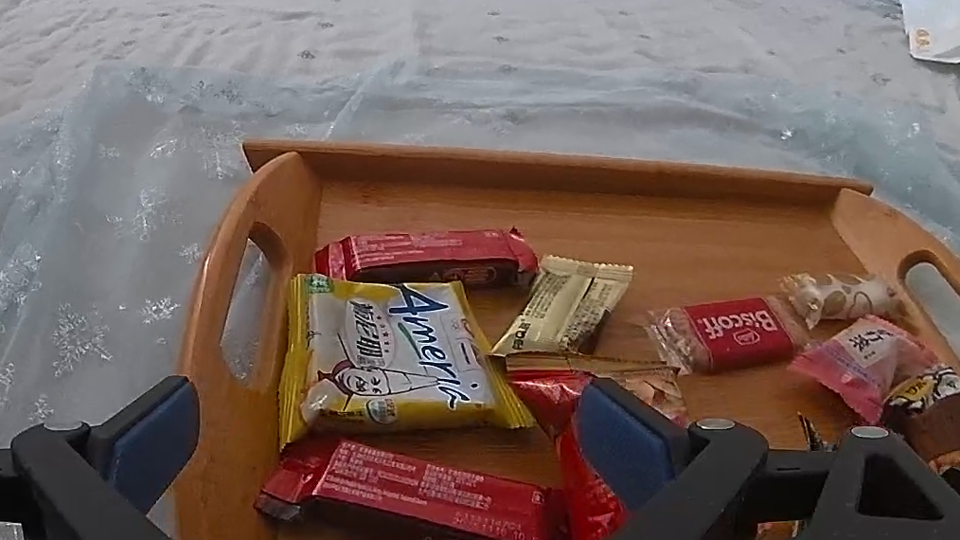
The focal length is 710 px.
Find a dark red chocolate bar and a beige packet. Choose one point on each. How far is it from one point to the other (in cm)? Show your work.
Dark red chocolate bar: pixel (474, 257), depth ≈ 28.9 cm
Beige packet: pixel (575, 296), depth ≈ 27.8 cm
Offset in the image plane ≈ 4.3 cm
Depth offset = 28.9 - 27.8 = 1.1 cm
Straight-line distance = sqrt(offset in the image plane^2 + depth offset^2) = sqrt(4.3^2 + 1.1^2) = 4.4 cm
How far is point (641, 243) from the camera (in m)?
0.33
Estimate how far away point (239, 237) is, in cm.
27.0
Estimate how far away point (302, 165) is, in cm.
35.1
